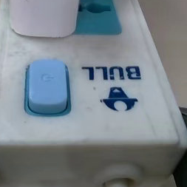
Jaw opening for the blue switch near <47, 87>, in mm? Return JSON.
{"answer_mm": 12}
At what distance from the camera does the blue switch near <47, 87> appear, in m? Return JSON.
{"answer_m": 0.080}
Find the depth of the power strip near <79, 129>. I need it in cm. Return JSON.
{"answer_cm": 7.5}
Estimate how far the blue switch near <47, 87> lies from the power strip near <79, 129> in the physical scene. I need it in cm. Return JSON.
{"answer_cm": 1.5}
